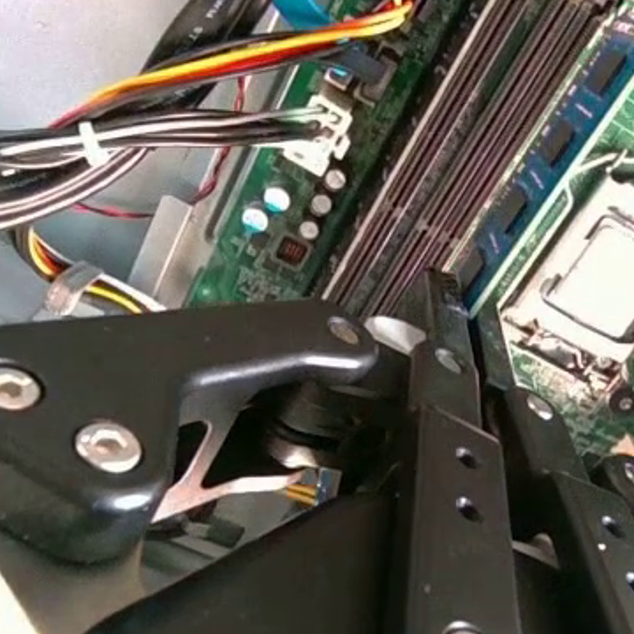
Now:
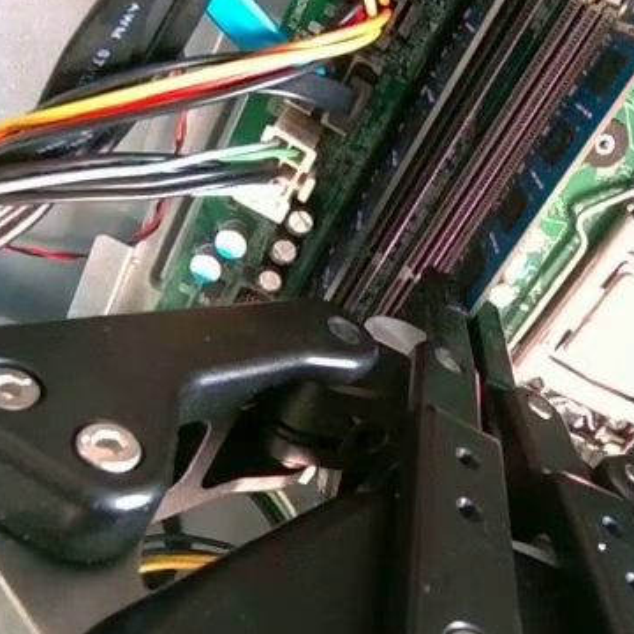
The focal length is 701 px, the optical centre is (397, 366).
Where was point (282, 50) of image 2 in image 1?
[328, 30]
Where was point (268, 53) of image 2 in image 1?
[318, 32]
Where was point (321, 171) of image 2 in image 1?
[352, 138]
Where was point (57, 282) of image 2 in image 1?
[126, 237]
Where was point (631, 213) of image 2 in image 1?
[609, 174]
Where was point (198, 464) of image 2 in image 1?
on the gripper
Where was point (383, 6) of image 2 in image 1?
out of view
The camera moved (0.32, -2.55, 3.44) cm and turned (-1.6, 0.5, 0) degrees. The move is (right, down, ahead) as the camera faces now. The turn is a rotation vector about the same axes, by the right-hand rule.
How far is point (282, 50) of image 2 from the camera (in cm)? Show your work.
Match in image 1: (328, 30)
Lens distortion: small
Corrected for the turn = (328, 30) rotated by (1.6, -0.5, 0) degrees = (321, 5)
Shift in y = 5 - 50 = -45 px
Pixels from centre = 5 - 366 = -361 px
Depth = (focal length * move down - pixels from centre * move ahead) / shift = (701 * (-2.55) - (-361) * 3.44) / (-45) = (-1787.55 - (-1241.84)) / (-45) = -545.71 / (-45) = 12.1 cm
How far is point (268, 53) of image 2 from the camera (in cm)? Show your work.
Match in image 1: (318, 32)
Lens distortion: small
Corrected for the turn = (318, 32) rotated by (1.6, -0.5, 0) degrees = (311, 7)
Shift in y = 7 - 53 = -46 px
Pixels from centre = 7 - 366 = -359 px
Depth = (focal length * move down - pixels from centre * move ahead) / shift = (701 * (-2.55) - (-359) * 3.44) / (-46) = (-1787.55 - (-1234.96)) / (-46) = -552.59 / (-46) = 12.0 cm
